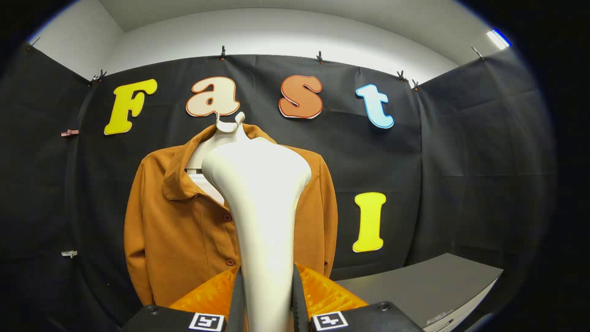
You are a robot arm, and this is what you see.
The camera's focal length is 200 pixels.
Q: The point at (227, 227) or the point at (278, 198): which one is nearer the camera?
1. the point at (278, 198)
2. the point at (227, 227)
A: 1
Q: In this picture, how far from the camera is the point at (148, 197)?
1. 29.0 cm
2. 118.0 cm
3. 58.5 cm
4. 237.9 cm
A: 1
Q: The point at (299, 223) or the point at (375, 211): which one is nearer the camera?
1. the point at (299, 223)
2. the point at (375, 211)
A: 1
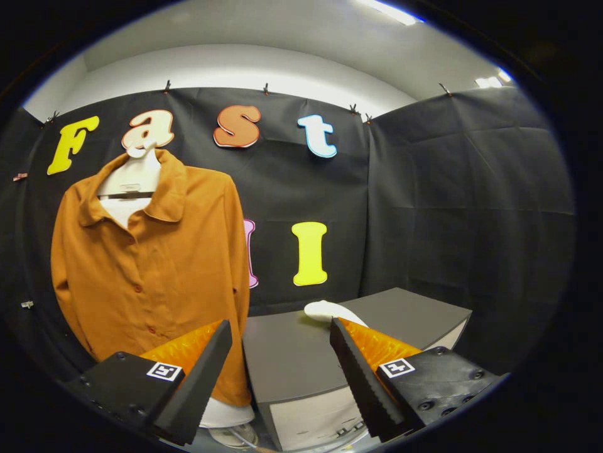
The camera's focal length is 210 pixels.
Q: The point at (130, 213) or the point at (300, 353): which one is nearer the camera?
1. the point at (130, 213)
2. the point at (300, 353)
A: 1
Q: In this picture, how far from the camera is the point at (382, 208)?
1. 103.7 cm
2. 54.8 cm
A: 1
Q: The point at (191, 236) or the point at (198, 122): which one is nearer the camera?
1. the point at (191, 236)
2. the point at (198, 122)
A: 1
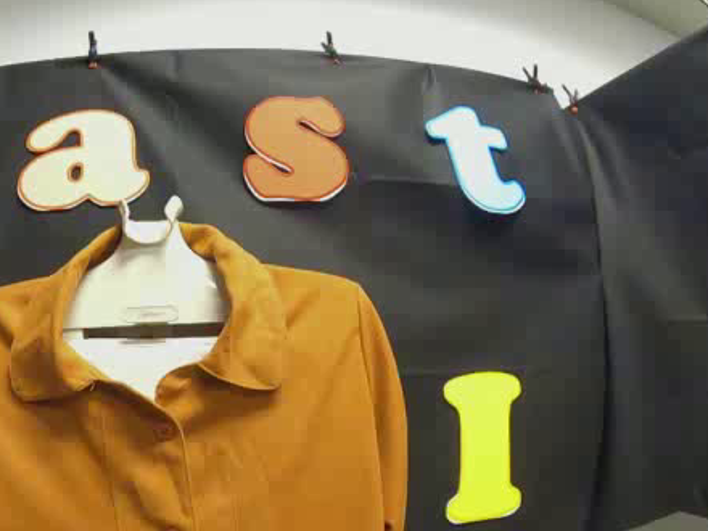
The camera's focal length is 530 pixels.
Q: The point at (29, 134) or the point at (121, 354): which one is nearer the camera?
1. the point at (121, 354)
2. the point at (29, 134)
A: 1
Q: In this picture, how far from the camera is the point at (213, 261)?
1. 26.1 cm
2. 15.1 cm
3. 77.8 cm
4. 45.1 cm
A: 4
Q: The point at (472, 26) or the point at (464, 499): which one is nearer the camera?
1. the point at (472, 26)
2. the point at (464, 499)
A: 2
